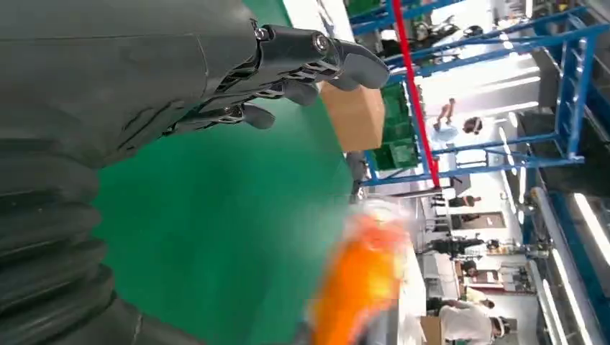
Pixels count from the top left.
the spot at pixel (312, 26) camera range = 0.853 m
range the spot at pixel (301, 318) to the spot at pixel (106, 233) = 0.403 m
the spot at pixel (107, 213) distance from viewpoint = 0.292 m
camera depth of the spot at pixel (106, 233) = 0.288 m
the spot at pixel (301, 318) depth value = 0.579 m
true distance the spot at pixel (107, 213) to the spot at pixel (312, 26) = 0.747 m
